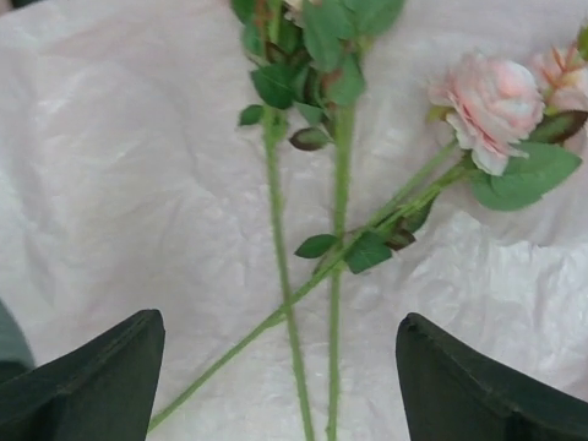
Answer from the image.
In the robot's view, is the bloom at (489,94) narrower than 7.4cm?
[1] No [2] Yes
2
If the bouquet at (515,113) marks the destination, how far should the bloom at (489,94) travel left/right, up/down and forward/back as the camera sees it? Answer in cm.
1.5cm to the right; 1.0cm down; 0.0cm forward
